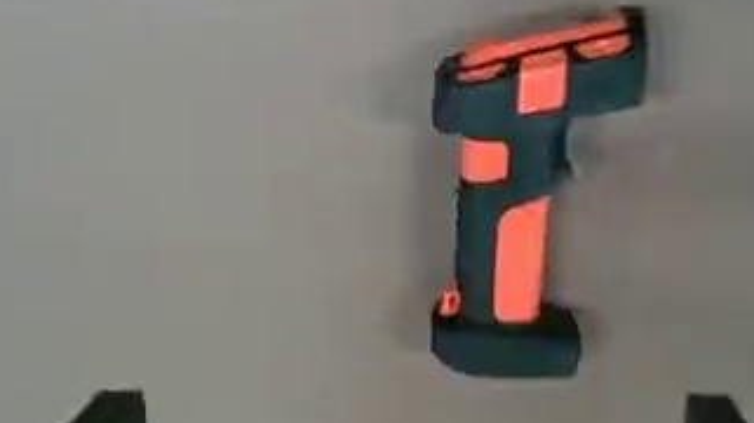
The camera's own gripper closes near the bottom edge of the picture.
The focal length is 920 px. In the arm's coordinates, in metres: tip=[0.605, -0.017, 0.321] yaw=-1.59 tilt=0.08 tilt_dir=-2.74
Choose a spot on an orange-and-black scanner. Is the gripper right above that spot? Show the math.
Orange-and-black scanner: at (515, 92)
Where the gripper would land: (442, 103)
Error right in the picture: about 0.033 m
Error up in the picture: about 0.007 m
Picture right, in the arm's axes = (cos(yaw), sin(yaw)) = (cos(-1.59), sin(-1.59)) = (-0.019, -1.000)
Picture up, in the arm's axes = (-sin(yaw), cos(yaw)) = (1.000, -0.019)
Move = error right * picture right + error up * picture up = 0.033 * (-0.019, -1.000) + 0.007 * (1.000, -0.019) = (0.006, -0.033) m
Target = tip + move = (0.605, -0.017) + (0.006, -0.033) = (0.611, -0.050) m
Length of the move = sqrt(0.006^2 + (-0.033)^2) = 0.034 m
Lined up (within 0.02 m)? 0.034 >= 0.02, so no
